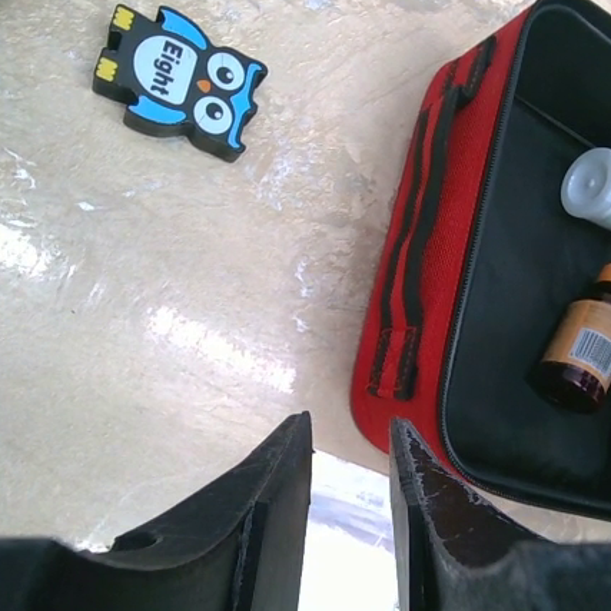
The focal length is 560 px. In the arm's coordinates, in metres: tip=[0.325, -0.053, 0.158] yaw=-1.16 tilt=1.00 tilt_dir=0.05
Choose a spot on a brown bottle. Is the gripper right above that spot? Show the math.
Brown bottle: pixel (575, 372)
Spot straight below the gripper: (218, 400)
Offset right in the image ≈ 0.204 m
Offset up in the image ≈ 0.015 m
Image right, in the arm's axes = (cos(yaw), sin(yaw)) = (cos(-1.16), sin(-1.16)) = (0.399, -0.917)
Image up, in the arm's axes = (-sin(yaw), cos(yaw)) = (0.917, 0.399)
Move = offset right · image right + offset up · image up = 0.204 · (0.399, -0.917) + 0.015 · (0.917, 0.399) = (0.095, -0.181) m
Goal = tip + move = (0.325, -0.053) + (0.095, -0.181) = (0.420, -0.234) m
Length of the move = √(0.095² + (-0.181)²) = 0.204 m
Lined up (within 0.02 m)? 0.204 ≥ 0.02, so no
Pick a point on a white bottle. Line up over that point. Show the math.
White bottle: pixel (607, 191)
Spot straight below the gripper: (218, 400)
Offset right in the image ≈ 0.226 m
Offset up in the image ≈ 0.128 m
Image right, in the arm's axes = (cos(yaw), sin(yaw)) = (cos(-1.16), sin(-1.16)) = (0.399, -0.917)
Image up, in the arm's axes = (-sin(yaw), cos(yaw)) = (0.917, 0.399)
Move = offset right · image right + offset up · image up = 0.226 · (0.399, -0.917) + 0.128 · (0.917, 0.399) = (0.208, -0.156) m
Goal = tip + move = (0.325, -0.053) + (0.208, -0.156) = (0.533, -0.209) m
Length of the move = √(0.208² + (-0.156)²) = 0.260 m
Already lined up (within 0.02 m)? 0.260 ≥ 0.02, so no
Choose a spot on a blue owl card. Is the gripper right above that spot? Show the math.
Blue owl card: pixel (185, 86)
Spot straight below the gripper: (218, 400)
Offset right in the image ≈ -0.025 m
Offset up in the image ≈ 0.144 m
Image right, in the arm's axes = (cos(yaw), sin(yaw)) = (cos(-1.16), sin(-1.16)) = (0.399, -0.917)
Image up, in the arm's axes = (-sin(yaw), cos(yaw)) = (0.917, 0.399)
Move = offset right · image right + offset up · image up = -0.025 · (0.399, -0.917) + 0.144 · (0.917, 0.399) = (0.122, 0.080) m
Goal = tip + move = (0.325, -0.053) + (0.122, 0.080) = (0.447, 0.027) m
Length of the move = √(0.122² + 0.080²) = 0.146 m
Lined up (within 0.02 m)? 0.146 ≥ 0.02, so no
